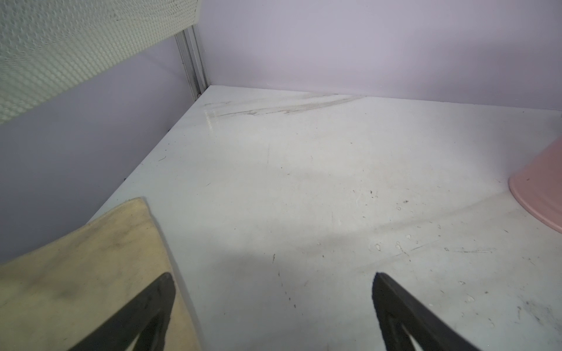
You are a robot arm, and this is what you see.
* **fingertip distance (the beige cloth at (71,283)):** 18.5 centimetres.
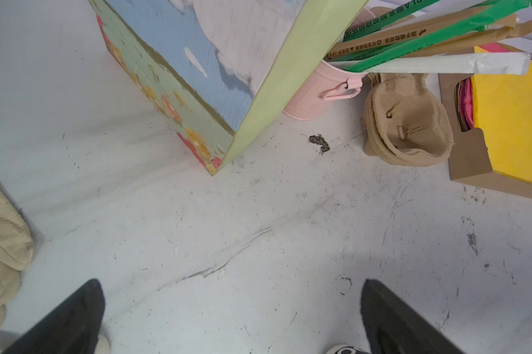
* **fingertip distance (the pink cup at (332,83)):** 24.0 centimetres.
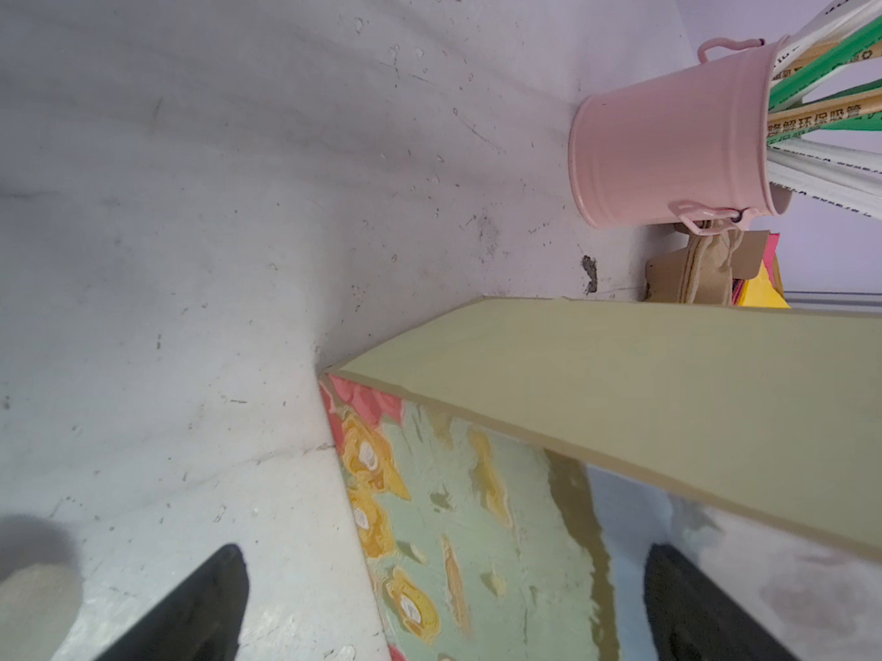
* **fingertip distance (the pink cup at (667,152)):** 25.5 centimetres.
